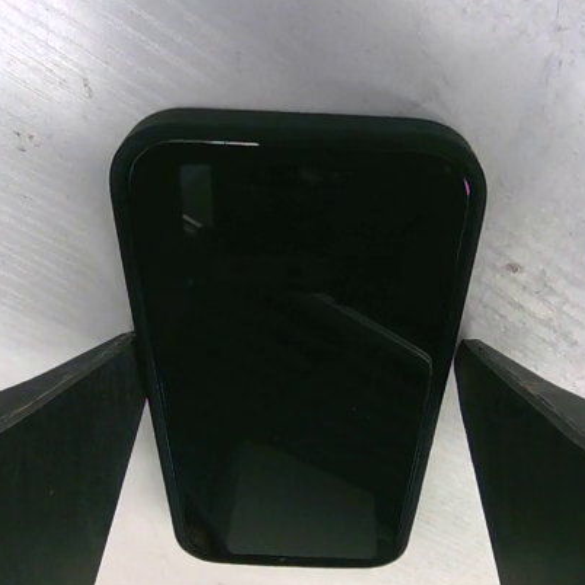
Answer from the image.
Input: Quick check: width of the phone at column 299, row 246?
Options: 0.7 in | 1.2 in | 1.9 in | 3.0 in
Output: 3.0 in
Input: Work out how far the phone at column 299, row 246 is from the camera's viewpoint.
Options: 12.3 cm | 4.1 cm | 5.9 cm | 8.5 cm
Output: 12.3 cm
